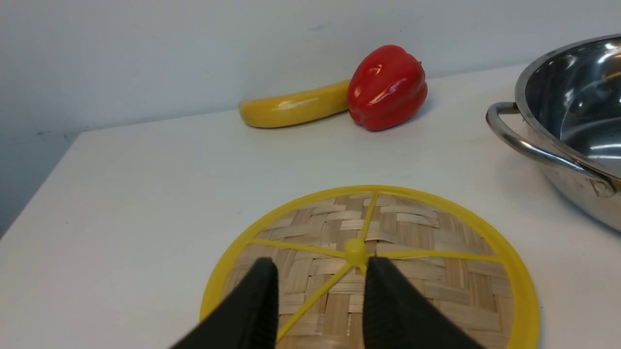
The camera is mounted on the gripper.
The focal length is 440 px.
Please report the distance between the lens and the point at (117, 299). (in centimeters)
32.8
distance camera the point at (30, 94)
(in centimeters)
53.6
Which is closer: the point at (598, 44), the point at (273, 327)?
point at (273, 327)
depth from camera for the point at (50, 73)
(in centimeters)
52.3
